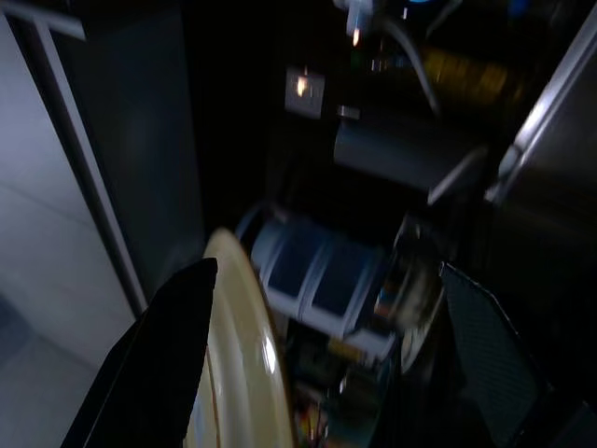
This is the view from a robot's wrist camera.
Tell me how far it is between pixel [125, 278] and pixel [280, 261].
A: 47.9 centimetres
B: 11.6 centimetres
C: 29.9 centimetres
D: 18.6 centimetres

C

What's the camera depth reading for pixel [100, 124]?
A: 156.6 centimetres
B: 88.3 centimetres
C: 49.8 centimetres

C

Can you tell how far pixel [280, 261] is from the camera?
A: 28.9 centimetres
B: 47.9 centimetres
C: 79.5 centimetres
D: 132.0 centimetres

C

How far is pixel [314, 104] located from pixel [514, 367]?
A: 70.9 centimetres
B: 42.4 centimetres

A

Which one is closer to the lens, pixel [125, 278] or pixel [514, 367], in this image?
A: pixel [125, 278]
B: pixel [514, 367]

B

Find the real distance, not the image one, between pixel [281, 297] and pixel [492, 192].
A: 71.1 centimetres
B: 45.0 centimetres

B

